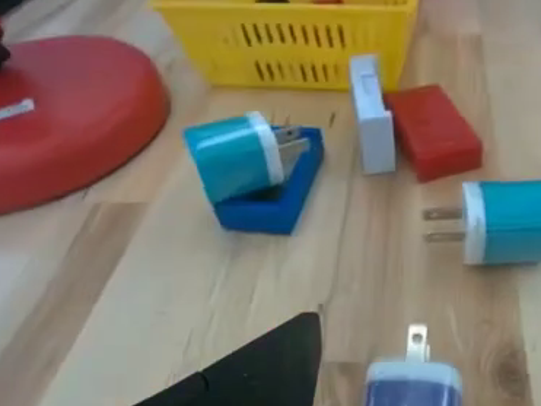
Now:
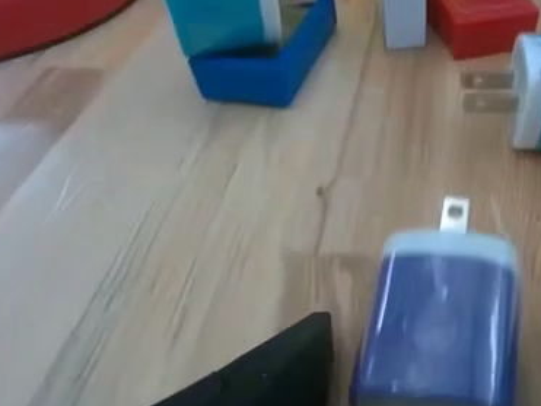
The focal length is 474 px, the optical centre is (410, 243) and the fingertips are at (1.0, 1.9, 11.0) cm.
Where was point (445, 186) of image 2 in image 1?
[414, 299]
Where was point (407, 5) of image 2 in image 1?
[379, 143]
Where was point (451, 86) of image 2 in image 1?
[417, 207]
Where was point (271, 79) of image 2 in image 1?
[277, 215]
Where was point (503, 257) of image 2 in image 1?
[448, 378]
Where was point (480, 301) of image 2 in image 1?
out of view
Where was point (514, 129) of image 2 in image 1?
[463, 252]
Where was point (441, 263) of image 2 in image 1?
[405, 387]
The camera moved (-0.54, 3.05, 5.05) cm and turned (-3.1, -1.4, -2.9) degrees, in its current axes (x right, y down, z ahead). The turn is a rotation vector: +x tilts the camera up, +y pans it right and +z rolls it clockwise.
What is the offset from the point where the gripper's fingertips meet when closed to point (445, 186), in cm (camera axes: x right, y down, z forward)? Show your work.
Match in image 1: (414, 299)
Lens distortion: small
Corrected for the turn = (414, 299) rotated by (3.1, 1.4, 2.9) degrees = (423, 274)
Shift in y = 274 - 186 = 88 px
Pixels from centre = 274 - 243 = 31 px
Depth = (focal length * move down - pixels from centre * move ahead) / shift = (474 * 3.05 - 31 * 5.05) / 88 = (1445.7 - 156.55) / 88 = 1289.15 / 88 = 14.6 cm
Right of the camera = (x - centre x) * depth / focal length = (445 - 410) * 14.6 / 474 = 1.1 cm
Down from the camera = (y - centre y) * depth / focal length = (186 - 243) * 14.6 / 474 = -1.8 cm
From the fingertips = (right, down, depth) - fingertips = (1.1, -1.8, 14.6) - (1.0, 1.9, 11.0) = (0.1, -3.7, 3.6) cm
Is that point where the fingertips would close? no
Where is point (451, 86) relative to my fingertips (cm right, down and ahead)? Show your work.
Match in image 1: (417, 207)
Lens distortion: small
Corrected for the turn = (417, 207) rotated by (3.1, 1.4, 2.9) degrees = (431, 182)
Shift in y = 182 - 86 = 96 px
Pixels from centre = 182 - 243 = -61 px
Depth = (focal length * move down - pixels from centre * move ahead) / shift = (474 * 3.05 - (-61) * 5.05) / 96 = (1445.7 - (-308.05)) / 96 = 1753.75 / 96 = 18.3 cm
Right of the camera = (x - centre x) * depth / focal length = (451 - 410) * 18.3 / 474 = 1.6 cm
Down from the camera = (y - centre y) * depth / focal length = (86 - 243) * 18.3 / 474 = -6.1 cm
From the fingertips = (right, down, depth) - fingertips = (1.6, -6.1, 18.3) - (1.0, 1.9, 11.0) = (0.6, -8.0, 7.3) cm
Is that point where the fingertips would close? no
